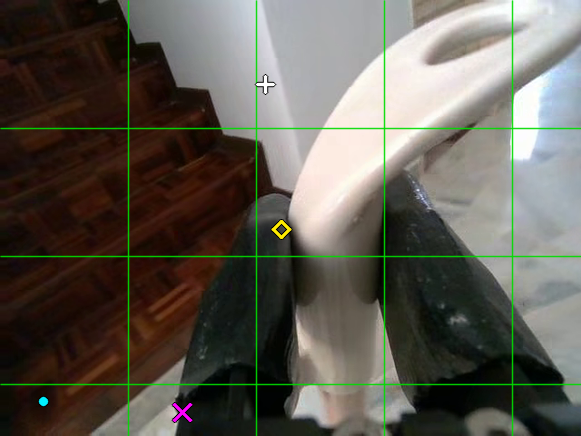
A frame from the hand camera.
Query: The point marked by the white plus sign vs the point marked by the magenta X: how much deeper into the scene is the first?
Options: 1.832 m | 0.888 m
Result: 0.888 m
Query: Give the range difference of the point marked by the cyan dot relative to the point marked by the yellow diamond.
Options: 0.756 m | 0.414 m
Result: 0.756 m
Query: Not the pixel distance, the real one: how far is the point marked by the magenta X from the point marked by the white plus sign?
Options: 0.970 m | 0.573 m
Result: 0.970 m
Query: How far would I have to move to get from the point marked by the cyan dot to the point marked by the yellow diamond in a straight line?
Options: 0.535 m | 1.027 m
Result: 1.027 m
